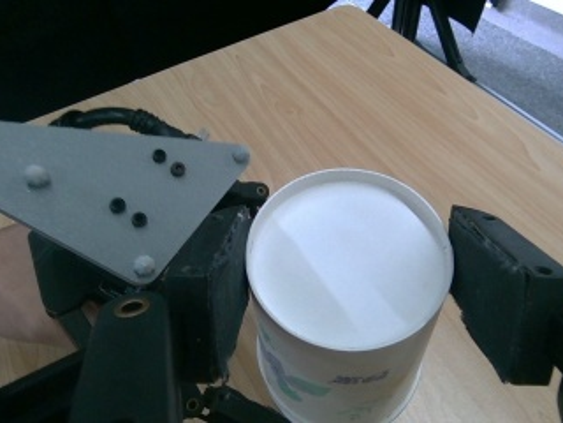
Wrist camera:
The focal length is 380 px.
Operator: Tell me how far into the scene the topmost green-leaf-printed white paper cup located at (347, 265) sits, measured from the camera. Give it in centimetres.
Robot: about 8.6 cm
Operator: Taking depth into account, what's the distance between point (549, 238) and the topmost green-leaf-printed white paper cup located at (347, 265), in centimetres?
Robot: about 30.7 cm
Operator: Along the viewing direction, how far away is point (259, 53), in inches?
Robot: about 19.9 in
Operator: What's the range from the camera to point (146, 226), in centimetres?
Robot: about 11.4 cm
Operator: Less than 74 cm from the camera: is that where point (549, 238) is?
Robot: yes
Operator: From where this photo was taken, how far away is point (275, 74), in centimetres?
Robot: about 47.5 cm
